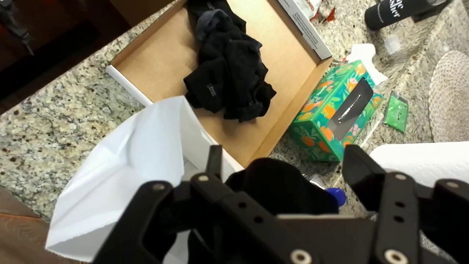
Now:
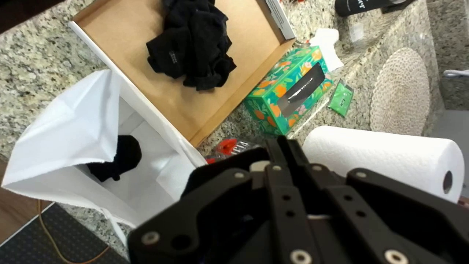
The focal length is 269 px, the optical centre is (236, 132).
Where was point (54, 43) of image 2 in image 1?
[93, 90]
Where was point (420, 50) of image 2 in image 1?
[468, 52]
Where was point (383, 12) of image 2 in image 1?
[415, 21]
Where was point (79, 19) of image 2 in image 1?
[116, 63]
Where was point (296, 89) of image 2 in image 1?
[345, 108]
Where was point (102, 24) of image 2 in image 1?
[138, 66]
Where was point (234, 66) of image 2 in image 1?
[274, 92]
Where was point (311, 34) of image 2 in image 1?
[346, 52]
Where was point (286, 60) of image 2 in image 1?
[326, 80]
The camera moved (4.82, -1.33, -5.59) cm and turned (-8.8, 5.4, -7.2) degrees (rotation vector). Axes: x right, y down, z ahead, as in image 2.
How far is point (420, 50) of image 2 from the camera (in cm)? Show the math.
Same point in image 1: (468, 52)
Lens distortion: small
With the camera's turn undone = (468, 52) rotated by (8.8, -5.4, 7.2) degrees = (447, 41)
Parallax in x = 447 - 420 = 27 px
Pixels from centre = 447 - 236 = 211 px
Depth = (focal length * move right - pixels from centre * move ahead) / parallax = (269 * 4.82 - 211 * (-5.59)) / 27 = (1296.58 - (-1179.49)) / 27 = 2476.07 / 27 = 91.7 cm
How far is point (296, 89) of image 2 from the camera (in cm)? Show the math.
Same point in image 1: (345, 108)
Lens distortion: small
With the camera's turn undone = (345, 108) rotated by (8.8, -5.4, 7.2) degrees = (323, 79)
Parallax in x = 323 - 296 = 27 px
Pixels from centre = 323 - 236 = 87 px
Depth = (focal length * move right - pixels from centre * move ahead) / parallax = (269 * 4.82 - 87 * (-5.59)) / 27 = (1296.58 - (-486.33)) / 27 = 1782.91 / 27 = 66.0 cm
